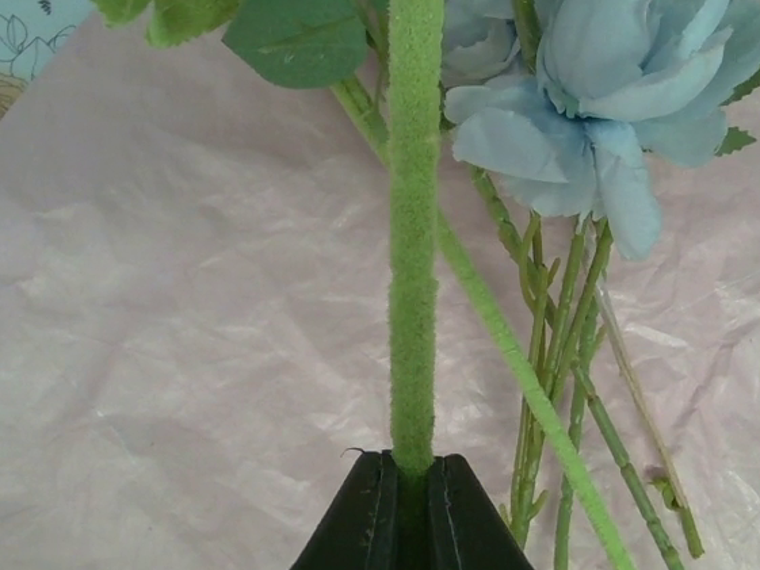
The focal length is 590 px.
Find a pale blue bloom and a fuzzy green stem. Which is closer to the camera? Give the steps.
Pale blue bloom: at (653, 44), depth ~ 13.0 cm
Fuzzy green stem: at (415, 381), depth ~ 8.2 cm
Compare the depths: 8.2 < 13.0
Closer to the camera: fuzzy green stem
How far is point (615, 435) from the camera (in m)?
0.22
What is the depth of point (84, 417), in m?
0.20
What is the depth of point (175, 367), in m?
0.20
